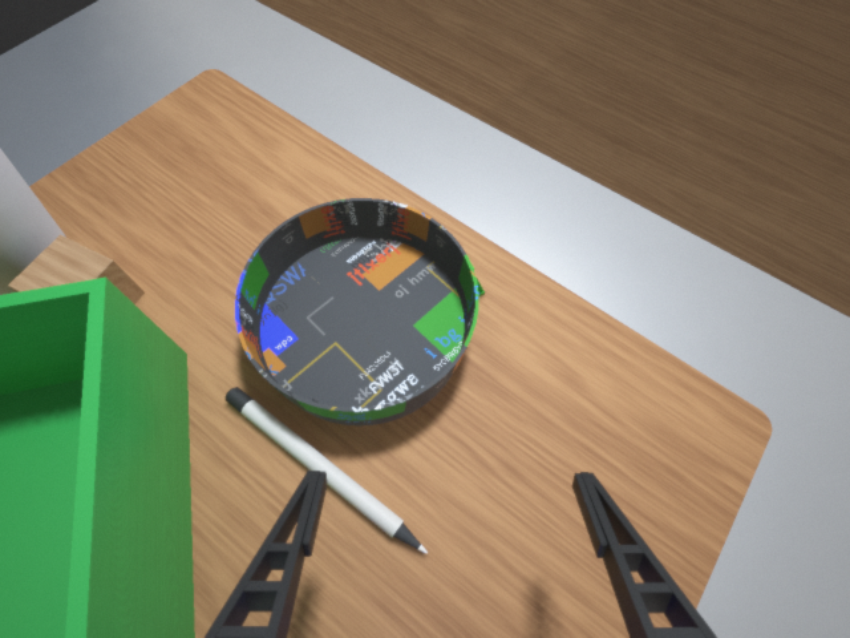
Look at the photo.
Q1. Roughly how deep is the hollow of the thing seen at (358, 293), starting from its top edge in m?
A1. 0.03 meters.

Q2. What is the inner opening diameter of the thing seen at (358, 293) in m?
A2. 0.11 meters.

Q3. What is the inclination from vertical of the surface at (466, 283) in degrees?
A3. 5 deg.

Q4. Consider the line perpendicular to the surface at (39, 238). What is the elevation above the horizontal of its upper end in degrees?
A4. 8 deg.

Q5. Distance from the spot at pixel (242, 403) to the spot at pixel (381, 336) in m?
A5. 0.07 meters.

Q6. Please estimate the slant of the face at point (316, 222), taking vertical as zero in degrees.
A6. 4 deg.

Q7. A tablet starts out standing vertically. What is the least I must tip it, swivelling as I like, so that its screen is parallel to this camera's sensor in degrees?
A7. 64 deg.

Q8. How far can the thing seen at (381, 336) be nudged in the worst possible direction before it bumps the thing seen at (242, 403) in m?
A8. 0.01 meters.

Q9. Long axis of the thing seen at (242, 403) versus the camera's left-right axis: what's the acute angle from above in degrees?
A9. 36 deg.

